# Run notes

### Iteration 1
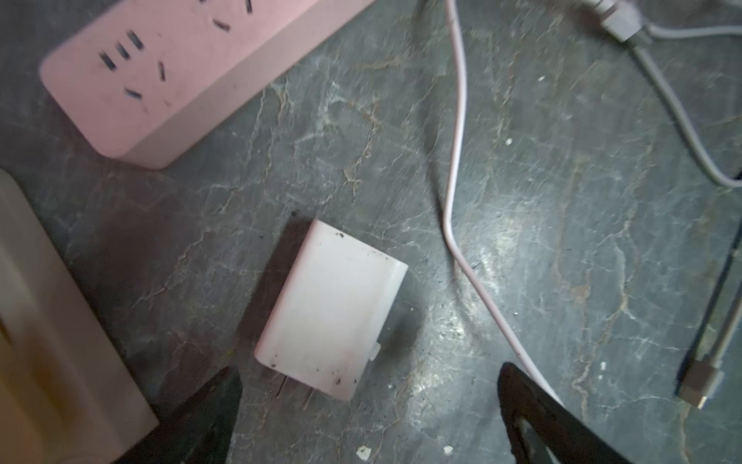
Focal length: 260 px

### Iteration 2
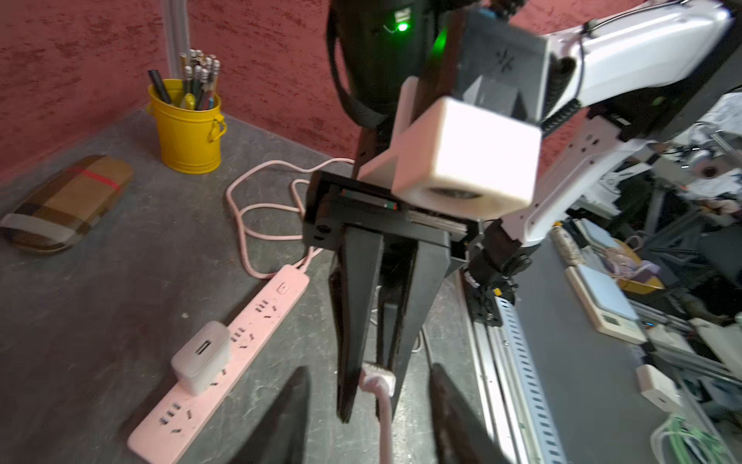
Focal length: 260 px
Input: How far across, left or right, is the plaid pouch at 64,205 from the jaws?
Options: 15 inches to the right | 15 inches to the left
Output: 15 inches to the left
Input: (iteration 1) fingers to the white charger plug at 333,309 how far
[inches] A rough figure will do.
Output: 1 inch
